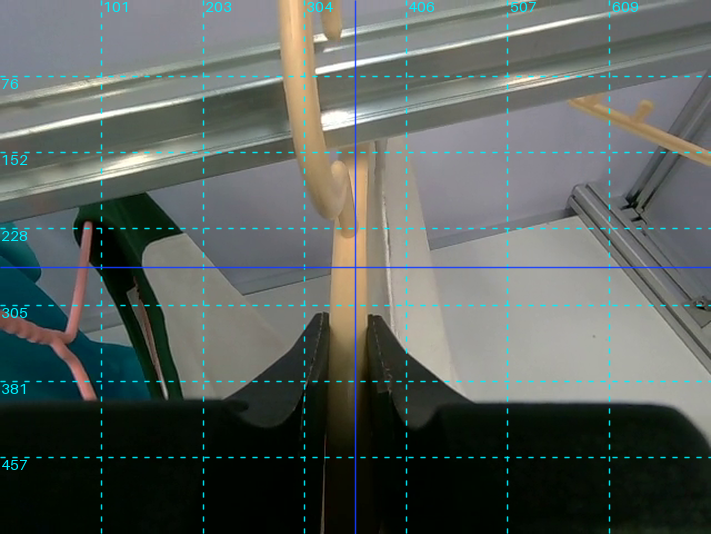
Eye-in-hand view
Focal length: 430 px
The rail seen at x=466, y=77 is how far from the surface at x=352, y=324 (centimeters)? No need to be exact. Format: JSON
{"value_cm": 9}
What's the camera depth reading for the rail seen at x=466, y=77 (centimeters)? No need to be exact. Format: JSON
{"value_cm": 14}
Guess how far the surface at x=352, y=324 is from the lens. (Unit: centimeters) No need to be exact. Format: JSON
{"value_cm": 13}
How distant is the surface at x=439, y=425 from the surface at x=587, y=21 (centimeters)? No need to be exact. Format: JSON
{"value_cm": 15}
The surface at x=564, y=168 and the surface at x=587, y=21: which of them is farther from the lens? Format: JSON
{"value": "surface at x=564, y=168"}
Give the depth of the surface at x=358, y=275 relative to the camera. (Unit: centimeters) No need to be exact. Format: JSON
{"value_cm": 14}
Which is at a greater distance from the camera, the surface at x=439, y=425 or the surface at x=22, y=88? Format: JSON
{"value": "surface at x=22, y=88"}
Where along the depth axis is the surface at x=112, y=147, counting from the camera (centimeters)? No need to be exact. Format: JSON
{"value_cm": 13}
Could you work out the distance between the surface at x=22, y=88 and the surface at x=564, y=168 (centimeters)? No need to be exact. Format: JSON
{"value_cm": 72}
